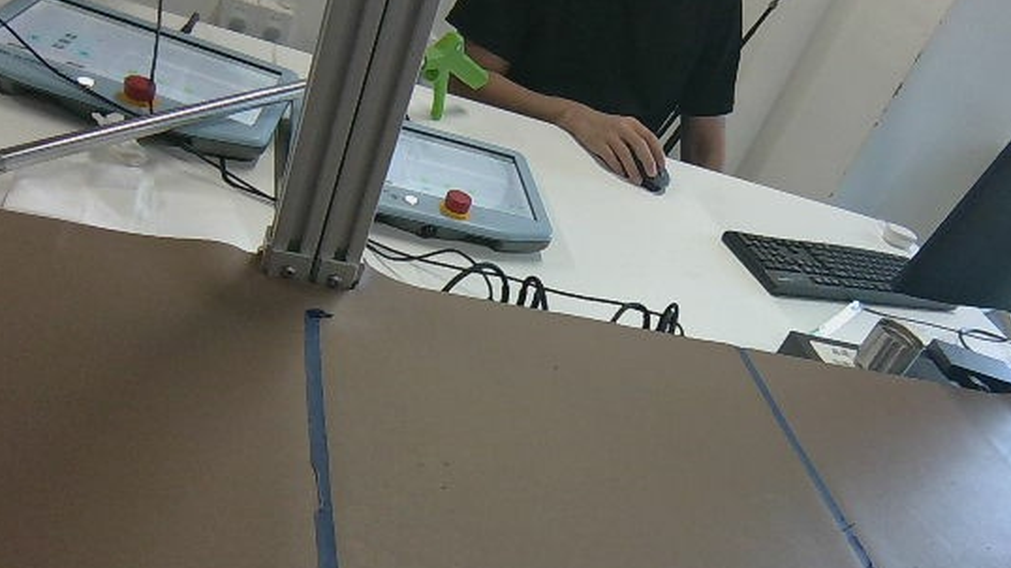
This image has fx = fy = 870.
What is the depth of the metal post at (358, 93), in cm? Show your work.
Physical size ≈ 5.8 cm
Edge pixels: (310, 80), (404, 107)
Apparent size = sqrt((404 - 310)^2 + (107 - 80)^2) = 98 px
Depth = focal length * physical size / apparent size = 870 * 5.8 / 98 = 51.5 cm
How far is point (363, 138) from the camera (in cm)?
56.6
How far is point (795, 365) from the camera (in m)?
0.85
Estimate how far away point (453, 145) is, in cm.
110.5
